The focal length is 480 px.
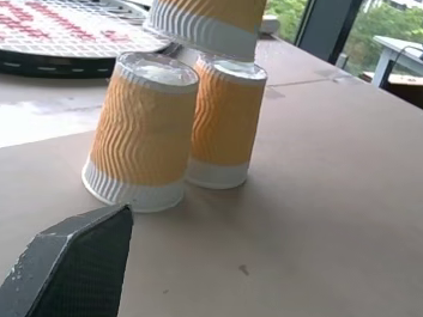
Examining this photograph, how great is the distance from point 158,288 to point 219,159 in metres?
0.116

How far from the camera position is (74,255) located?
75 mm

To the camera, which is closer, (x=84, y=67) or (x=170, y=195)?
(x=170, y=195)

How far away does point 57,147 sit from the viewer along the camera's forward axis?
330 mm

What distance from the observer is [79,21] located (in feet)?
1.720

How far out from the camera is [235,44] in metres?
0.283

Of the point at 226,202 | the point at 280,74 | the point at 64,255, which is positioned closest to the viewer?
the point at 64,255

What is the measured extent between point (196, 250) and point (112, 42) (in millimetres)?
296

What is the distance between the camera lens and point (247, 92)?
324 mm

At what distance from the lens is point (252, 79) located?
0.325 m

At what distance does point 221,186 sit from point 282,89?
283 mm

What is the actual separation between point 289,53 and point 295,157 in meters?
0.378

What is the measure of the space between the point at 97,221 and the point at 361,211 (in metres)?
0.327

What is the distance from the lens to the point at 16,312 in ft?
0.207

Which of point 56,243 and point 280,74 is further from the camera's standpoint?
point 280,74

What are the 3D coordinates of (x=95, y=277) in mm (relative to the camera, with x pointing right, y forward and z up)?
(-20, 82, -20)

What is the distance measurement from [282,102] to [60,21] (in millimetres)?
251

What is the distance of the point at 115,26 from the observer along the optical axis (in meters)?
0.541

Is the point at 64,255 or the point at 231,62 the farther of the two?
the point at 231,62

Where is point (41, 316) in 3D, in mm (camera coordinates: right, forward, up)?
(-23, 64, -21)

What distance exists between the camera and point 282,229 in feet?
1.065

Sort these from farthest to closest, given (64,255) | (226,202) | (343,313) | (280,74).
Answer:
(280,74), (226,202), (343,313), (64,255)

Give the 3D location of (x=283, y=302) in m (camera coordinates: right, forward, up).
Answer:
(0.040, 0.258, -0.081)
